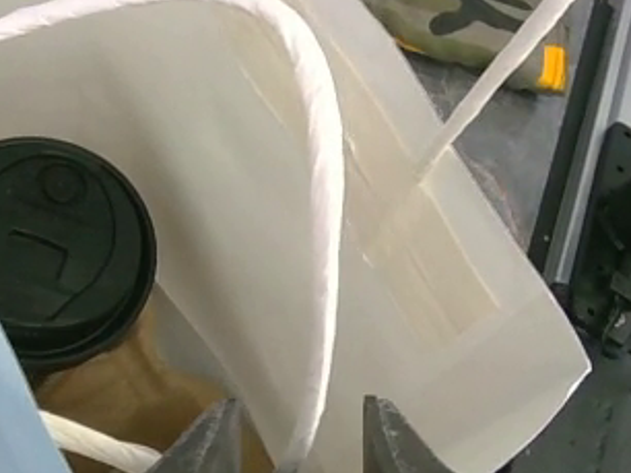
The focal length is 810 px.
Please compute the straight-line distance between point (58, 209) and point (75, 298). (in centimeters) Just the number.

3.6

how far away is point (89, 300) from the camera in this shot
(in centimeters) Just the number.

28.4

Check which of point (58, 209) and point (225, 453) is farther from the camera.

point (58, 209)

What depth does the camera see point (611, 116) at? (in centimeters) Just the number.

67.6

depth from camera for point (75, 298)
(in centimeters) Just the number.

28.2

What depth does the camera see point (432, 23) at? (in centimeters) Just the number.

58.7

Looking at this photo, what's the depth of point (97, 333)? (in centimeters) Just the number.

28.8

